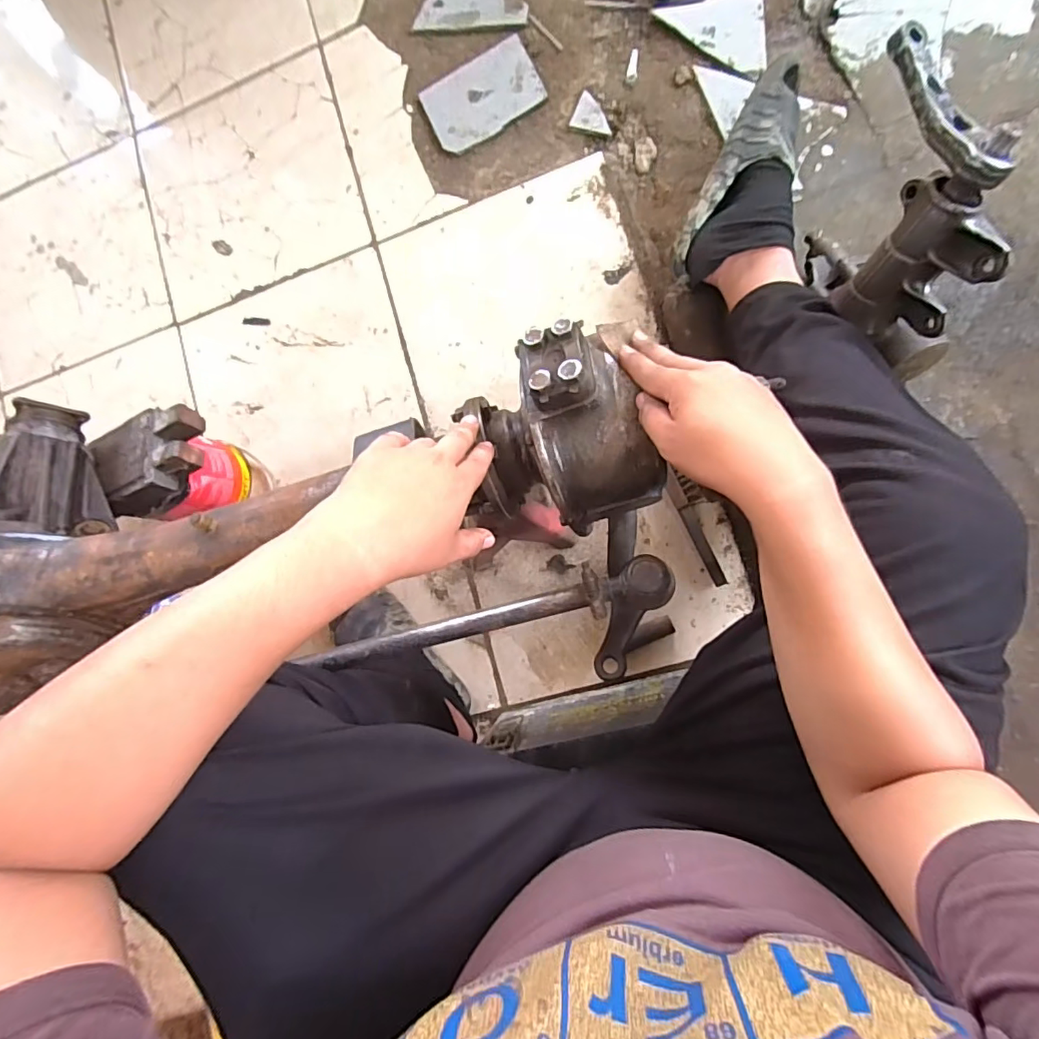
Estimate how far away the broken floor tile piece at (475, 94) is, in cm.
86.9
